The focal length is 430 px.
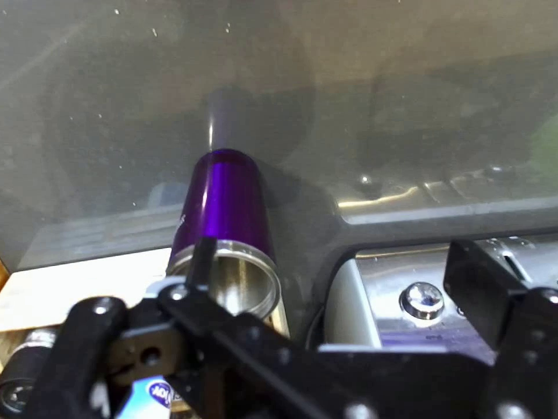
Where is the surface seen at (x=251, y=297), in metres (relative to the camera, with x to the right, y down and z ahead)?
(-0.021, 0.067, 0.324)

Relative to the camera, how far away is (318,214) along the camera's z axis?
1.507ft

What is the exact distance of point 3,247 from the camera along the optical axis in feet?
1.507

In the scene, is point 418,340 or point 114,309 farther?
point 418,340

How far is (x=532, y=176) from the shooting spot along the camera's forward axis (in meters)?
0.448

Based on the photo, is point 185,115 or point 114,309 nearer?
point 114,309

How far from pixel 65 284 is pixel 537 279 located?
47.5cm

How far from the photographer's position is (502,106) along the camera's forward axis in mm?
402

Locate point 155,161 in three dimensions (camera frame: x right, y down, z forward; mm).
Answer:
(-121, -47, 410)

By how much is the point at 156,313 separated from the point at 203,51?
0.963 ft

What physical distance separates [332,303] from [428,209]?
0.144m

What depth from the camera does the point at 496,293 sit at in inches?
5.23

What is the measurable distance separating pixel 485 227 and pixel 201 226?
13.19 inches

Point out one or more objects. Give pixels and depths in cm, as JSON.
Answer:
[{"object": "blue label", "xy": [148, 398], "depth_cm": 36.7}]

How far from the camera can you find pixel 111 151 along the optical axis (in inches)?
15.78

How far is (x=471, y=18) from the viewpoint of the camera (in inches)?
13.99

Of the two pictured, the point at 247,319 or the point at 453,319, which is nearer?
the point at 247,319

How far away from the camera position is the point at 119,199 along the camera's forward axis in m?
0.433
